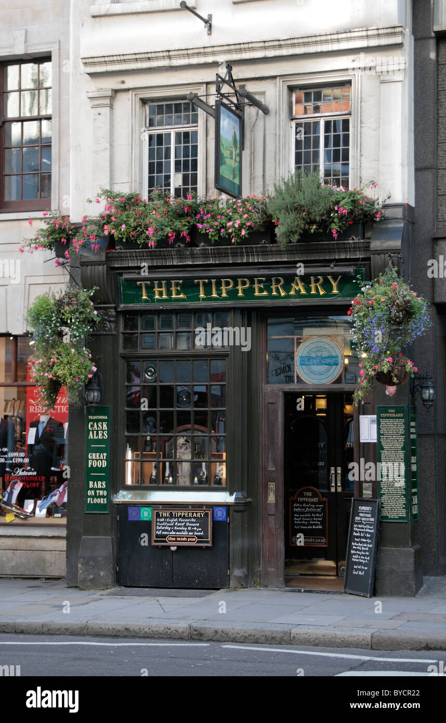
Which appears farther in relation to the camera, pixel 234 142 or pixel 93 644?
pixel 234 142

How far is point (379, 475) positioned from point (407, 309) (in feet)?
7.62

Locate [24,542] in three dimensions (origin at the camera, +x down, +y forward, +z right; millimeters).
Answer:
(2807, 14672, -3090)

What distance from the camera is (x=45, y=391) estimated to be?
13.6 meters

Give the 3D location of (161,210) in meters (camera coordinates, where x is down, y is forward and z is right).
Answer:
(-2.14, 13.37, -0.87)

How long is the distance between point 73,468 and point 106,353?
5.81 ft

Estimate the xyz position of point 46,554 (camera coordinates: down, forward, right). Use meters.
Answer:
(2.97, 14.56, -2.72)

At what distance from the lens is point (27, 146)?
15.4 meters

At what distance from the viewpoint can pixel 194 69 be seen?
547 inches

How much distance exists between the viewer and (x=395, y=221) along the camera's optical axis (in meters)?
12.7

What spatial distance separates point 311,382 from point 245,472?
1575 mm

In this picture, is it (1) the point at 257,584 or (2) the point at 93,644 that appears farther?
(1) the point at 257,584

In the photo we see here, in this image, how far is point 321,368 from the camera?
1327 centimetres

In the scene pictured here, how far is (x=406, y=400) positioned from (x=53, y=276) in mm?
5809

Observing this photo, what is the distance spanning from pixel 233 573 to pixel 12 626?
3.41m

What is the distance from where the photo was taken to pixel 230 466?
13359mm

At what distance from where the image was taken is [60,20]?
15.0m

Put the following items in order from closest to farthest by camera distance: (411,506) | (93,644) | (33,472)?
1. (93,644)
2. (411,506)
3. (33,472)

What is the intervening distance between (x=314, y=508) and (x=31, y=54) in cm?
856

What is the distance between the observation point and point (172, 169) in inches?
558

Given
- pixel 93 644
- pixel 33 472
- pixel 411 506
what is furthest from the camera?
pixel 33 472

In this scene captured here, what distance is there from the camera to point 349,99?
1345 centimetres
